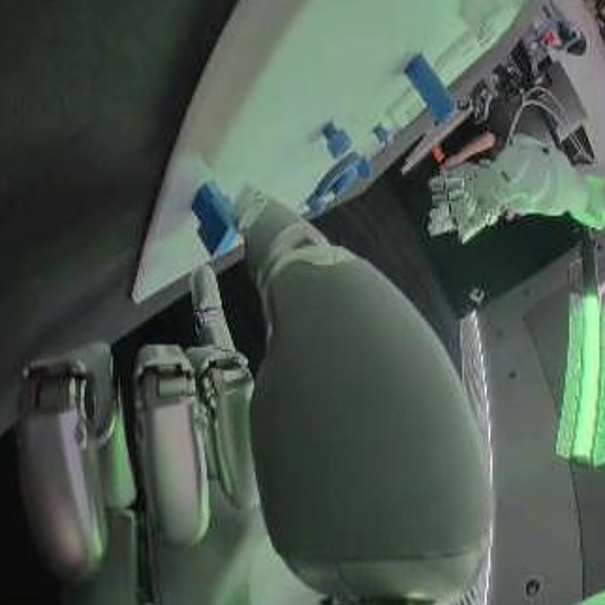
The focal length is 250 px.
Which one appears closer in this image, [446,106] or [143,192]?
[143,192]

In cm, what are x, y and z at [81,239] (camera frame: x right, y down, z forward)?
(-8.9, -2.2, 7.7)

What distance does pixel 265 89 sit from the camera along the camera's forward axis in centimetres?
7.1

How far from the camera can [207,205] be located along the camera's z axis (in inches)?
4.34

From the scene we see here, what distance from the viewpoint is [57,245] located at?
0.219 ft

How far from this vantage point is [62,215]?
0.061 metres

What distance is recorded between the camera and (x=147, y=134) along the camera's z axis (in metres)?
0.070

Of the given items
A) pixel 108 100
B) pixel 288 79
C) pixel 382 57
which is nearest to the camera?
pixel 108 100

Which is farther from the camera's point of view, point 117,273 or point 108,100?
point 117,273

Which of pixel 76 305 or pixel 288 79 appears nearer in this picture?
pixel 288 79

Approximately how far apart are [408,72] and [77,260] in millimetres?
198

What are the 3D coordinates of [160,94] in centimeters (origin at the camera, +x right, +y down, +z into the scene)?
(-4.3, -5.3, 6.2)

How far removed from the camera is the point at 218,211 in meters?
0.109

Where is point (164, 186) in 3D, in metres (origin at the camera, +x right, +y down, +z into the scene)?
(-0.057, -0.040, 0.092)

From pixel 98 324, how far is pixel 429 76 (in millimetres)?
250

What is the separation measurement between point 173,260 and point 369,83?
0.147 metres

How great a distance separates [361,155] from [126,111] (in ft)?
1.056

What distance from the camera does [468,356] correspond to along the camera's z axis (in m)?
2.045

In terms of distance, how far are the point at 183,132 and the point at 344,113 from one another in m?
0.097

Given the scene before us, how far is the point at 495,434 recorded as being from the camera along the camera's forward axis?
4.482 feet

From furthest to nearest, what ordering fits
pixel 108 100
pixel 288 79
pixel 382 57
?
1. pixel 382 57
2. pixel 288 79
3. pixel 108 100

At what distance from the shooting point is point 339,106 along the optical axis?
0.395 ft

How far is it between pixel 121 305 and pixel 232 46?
152 millimetres
